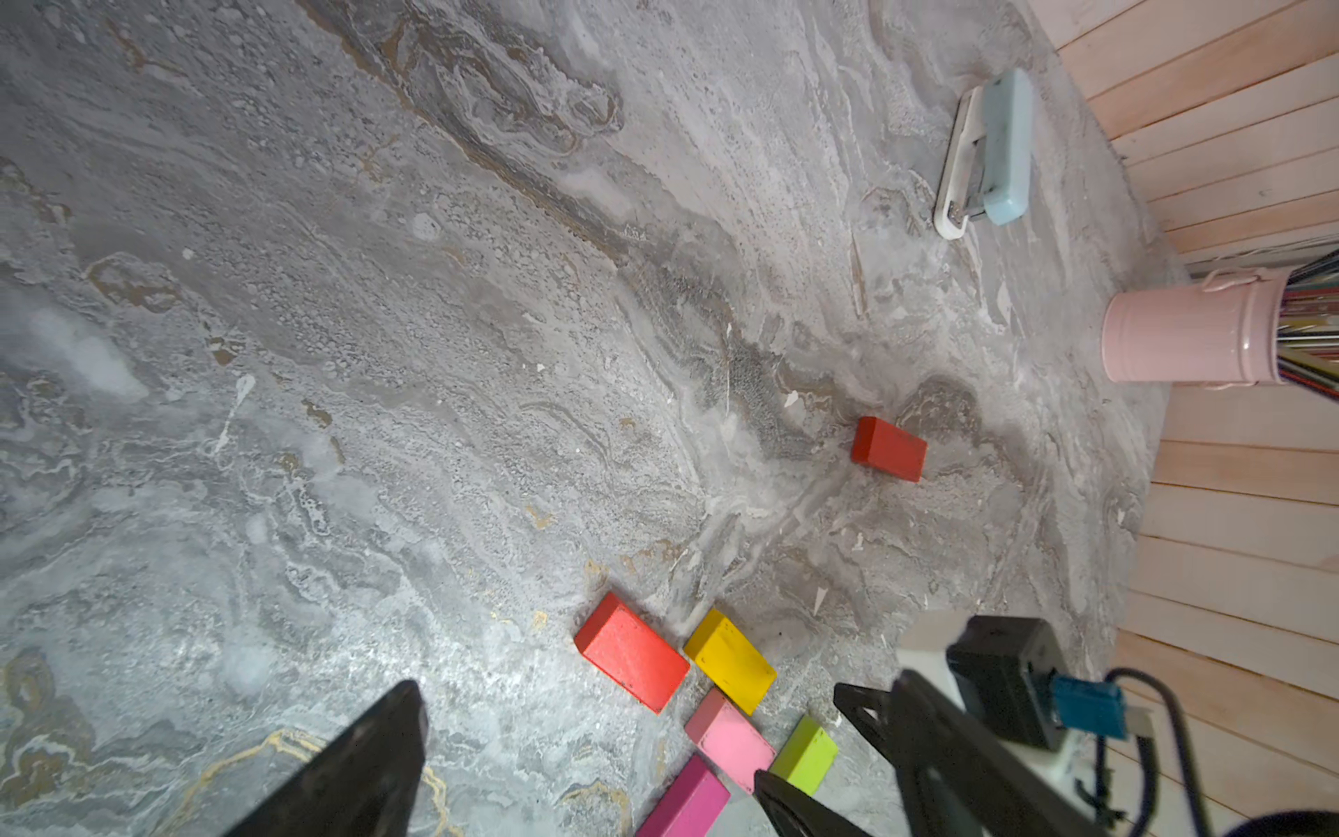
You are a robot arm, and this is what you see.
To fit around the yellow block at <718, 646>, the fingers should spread 29 mm.
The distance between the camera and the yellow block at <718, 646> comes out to 265 mm.
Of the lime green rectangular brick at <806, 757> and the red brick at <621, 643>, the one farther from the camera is the lime green rectangular brick.
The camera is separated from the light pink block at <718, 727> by 269 mm.
